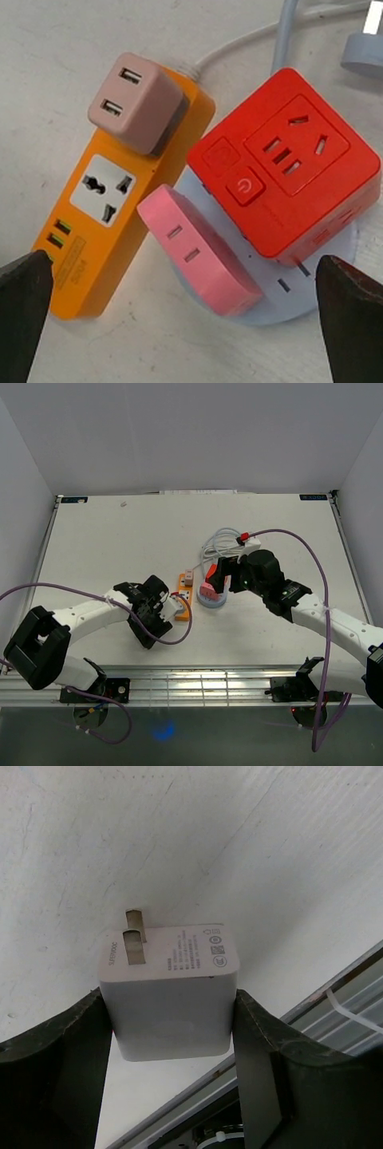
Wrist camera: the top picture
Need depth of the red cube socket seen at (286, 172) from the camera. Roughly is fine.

20 cm

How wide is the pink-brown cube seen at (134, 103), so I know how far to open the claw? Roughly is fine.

5 cm

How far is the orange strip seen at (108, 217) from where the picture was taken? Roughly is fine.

29 cm

